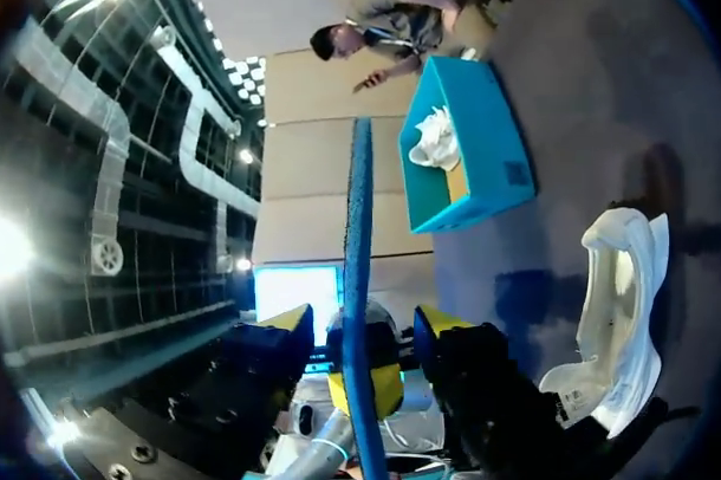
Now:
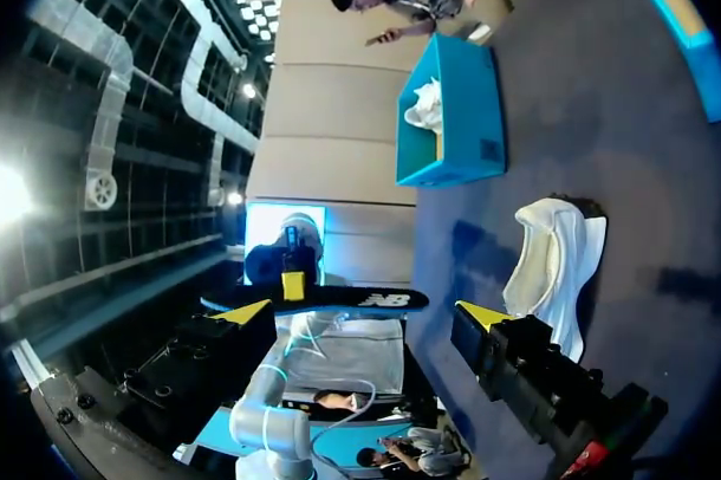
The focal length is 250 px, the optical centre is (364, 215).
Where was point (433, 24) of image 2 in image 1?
[417, 59]
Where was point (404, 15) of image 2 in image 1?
[387, 56]
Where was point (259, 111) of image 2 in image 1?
[258, 176]
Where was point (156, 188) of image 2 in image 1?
[163, 256]
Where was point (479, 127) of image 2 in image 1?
[499, 148]
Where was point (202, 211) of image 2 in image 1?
[212, 278]
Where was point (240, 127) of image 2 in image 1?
[241, 193]
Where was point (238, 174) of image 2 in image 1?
[244, 240]
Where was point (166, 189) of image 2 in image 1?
[173, 257]
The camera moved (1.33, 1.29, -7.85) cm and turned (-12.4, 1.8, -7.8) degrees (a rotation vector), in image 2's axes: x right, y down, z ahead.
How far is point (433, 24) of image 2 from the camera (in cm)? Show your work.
Match in image 1: (417, 59)
Lens distortion: too large to triangulate
Estimated depth ≈ 110.1 cm
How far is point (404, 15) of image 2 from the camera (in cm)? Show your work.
Match in image 1: (387, 56)
Lens distortion: too large to triangulate
Estimated depth ≈ 111.2 cm
